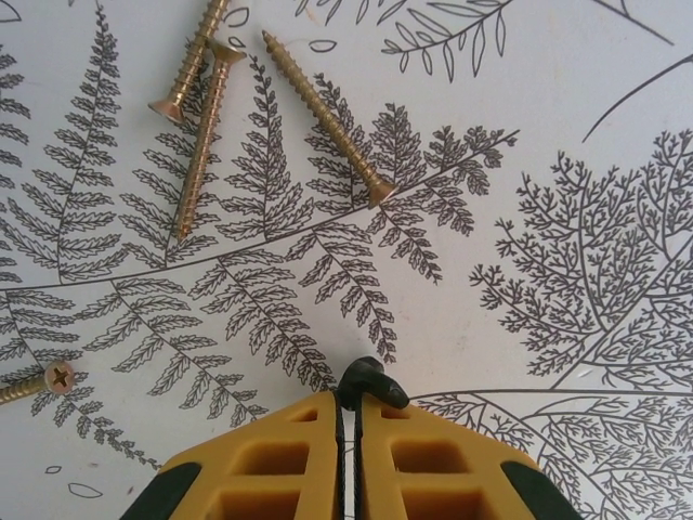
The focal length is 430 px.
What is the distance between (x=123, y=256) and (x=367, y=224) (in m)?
0.053

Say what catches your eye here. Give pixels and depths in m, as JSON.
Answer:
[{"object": "small black nut", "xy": [371, 380], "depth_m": 0.087}]

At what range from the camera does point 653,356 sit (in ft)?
0.310

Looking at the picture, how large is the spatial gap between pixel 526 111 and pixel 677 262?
46 millimetres

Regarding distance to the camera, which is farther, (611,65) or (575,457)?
(575,457)

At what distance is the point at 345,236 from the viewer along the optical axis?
90 millimetres

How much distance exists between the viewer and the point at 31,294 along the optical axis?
9.5 cm

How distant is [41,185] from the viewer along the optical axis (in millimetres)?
89

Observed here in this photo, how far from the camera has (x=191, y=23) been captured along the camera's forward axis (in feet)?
0.265

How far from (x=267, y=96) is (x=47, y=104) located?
1.77 inches

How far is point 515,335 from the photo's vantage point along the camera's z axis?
0.094 meters

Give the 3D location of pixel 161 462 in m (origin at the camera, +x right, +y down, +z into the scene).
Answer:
(-0.046, 0.050, 0.105)

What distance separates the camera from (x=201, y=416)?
0.101 meters

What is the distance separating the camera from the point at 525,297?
9.2cm

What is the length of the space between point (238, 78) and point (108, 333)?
2.49 inches

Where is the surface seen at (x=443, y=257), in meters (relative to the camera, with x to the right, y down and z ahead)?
(0.020, 0.000, 0.090)
